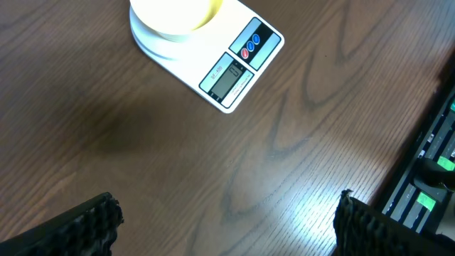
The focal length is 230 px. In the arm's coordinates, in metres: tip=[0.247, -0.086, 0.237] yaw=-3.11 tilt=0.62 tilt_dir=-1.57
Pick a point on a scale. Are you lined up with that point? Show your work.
Scale: pixel (218, 61)
Where the gripper would land if lowered vertically: (225, 179)
Gap right in the image ≈ -0.011 m
Gap up in the image ≈ 0.171 m
Image right, in the arm's axes = (cos(yaw), sin(yaw)) = (cos(-3.11), sin(-3.11)) = (-1.000, -0.032)
Image up, in the arm's axes = (-sin(yaw), cos(yaw)) = (0.032, -1.000)
Move = gap right · image right + gap up · image up = -0.011 · (-1.000, -0.032) + 0.171 · (0.032, -1.000) = (0.016, -0.171) m
New position = tip + move = (0.247, -0.086) + (0.016, -0.171) = (0.263, -0.257) m
Distance to move = √(0.016² + (-0.171)²) = 0.172 m
Lined up (within 0.02 m)? 0.172 ≥ 0.02, so no
